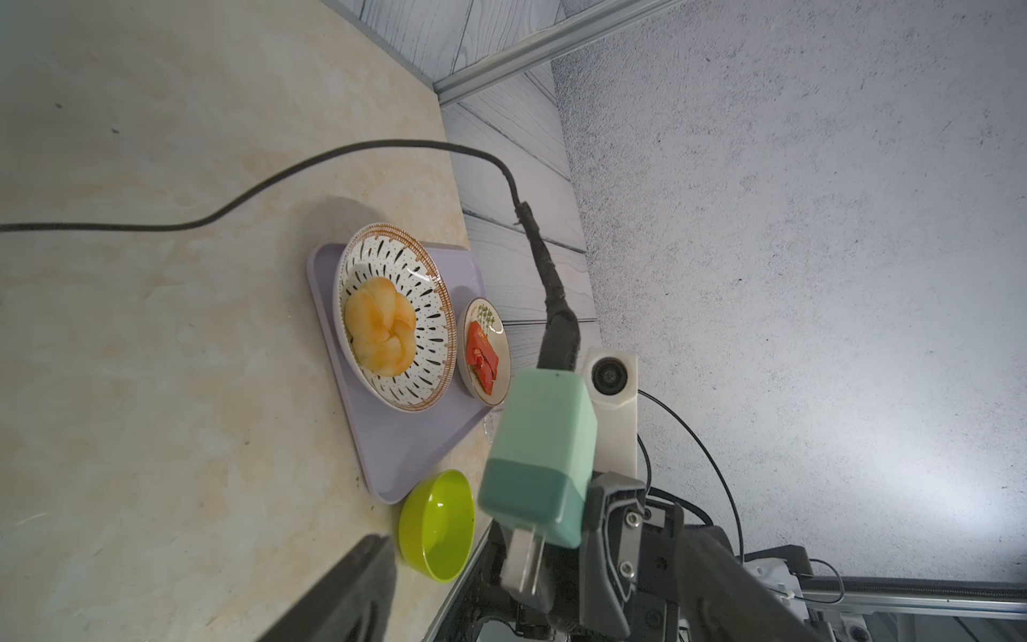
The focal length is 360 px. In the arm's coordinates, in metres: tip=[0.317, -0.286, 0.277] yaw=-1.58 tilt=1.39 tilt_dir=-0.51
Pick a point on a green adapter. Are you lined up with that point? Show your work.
Green adapter: at (536, 478)
Spot straight below the gripper: (18, 569)
Offset right in the picture ≈ 0.004 m
Offset up in the picture ≈ 0.017 m
Picture right, in the arm's axes = (cos(yaw), sin(yaw)) = (cos(-1.58), sin(-1.58)) = (-0.009, -1.000)
Picture up, in the arm's axes = (-sin(yaw), cos(yaw)) = (1.000, -0.009)
Move = offset right · picture right + offset up · picture up = 0.004 · (-0.009, -1.000) + 0.017 · (1.000, -0.009) = (0.017, -0.004) m
New position = tip + move = (0.317, -0.286) + (0.017, -0.004) = (0.334, -0.290) m
Distance to move = √(0.017² + (-0.004)²) = 0.017 m
Lined up (within 0.02 m)? 0.017 < 0.02, so yes
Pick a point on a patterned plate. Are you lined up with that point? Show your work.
Patterned plate: at (383, 250)
Spot straight below the gripper: (18, 569)
Offset right in the picture ≈ 0.119 m
Offset up in the picture ≈ 0.302 m
Picture right, in the arm's axes = (cos(yaw), sin(yaw)) = (cos(-1.58), sin(-1.58)) = (-0.009, -1.000)
Picture up, in the arm's axes = (-sin(yaw), cos(yaw)) = (1.000, -0.009)
Move = offset right · picture right + offset up · picture up = 0.119 · (-0.009, -1.000) + 0.302 · (1.000, -0.009) = (0.301, -0.122) m
New position = tip + move = (0.317, -0.286) + (0.301, -0.122) = (0.618, -0.408) m
Distance to move = √(0.301² + (-0.122)²) = 0.325 m
Lined up (within 0.02 m)? 0.325 ≥ 0.02, so no
